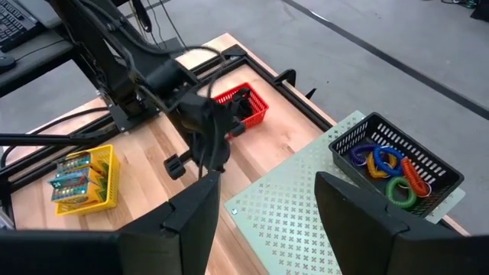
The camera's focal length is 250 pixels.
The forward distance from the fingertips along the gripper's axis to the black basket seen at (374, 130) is 31 cm.
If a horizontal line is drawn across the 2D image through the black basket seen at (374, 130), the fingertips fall below it.
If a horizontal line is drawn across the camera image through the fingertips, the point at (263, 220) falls below it.
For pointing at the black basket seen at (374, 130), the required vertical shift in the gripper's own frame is down.
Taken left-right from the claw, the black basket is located 21 cm right.
